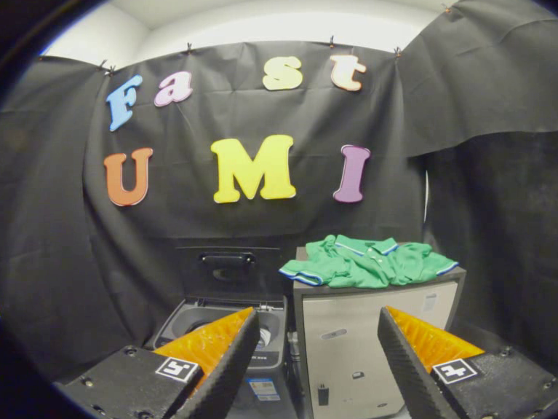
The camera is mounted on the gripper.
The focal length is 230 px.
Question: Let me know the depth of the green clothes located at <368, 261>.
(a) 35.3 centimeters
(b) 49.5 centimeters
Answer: b

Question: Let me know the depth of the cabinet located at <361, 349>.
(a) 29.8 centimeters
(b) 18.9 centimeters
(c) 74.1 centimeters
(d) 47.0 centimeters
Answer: d

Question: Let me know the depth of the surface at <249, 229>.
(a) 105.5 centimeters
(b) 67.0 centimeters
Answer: a

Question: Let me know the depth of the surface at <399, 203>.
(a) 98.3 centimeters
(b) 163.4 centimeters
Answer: a

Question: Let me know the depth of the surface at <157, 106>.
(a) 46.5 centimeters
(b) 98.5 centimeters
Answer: b

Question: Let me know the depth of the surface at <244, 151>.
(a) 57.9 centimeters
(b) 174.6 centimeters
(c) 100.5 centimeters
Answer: c

